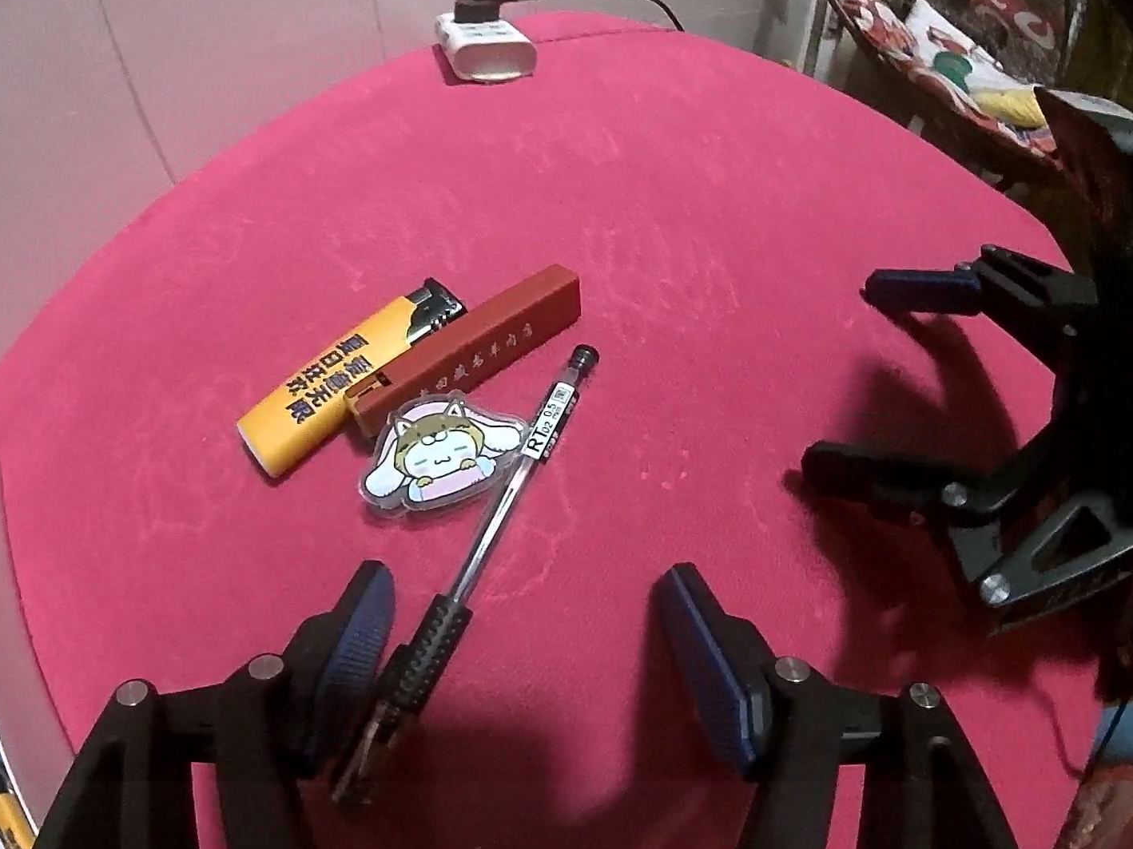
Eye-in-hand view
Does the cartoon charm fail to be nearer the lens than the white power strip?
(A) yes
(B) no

(B) no

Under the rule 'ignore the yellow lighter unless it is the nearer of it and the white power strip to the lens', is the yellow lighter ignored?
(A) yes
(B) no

(B) no

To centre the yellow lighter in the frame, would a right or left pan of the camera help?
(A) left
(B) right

(A) left

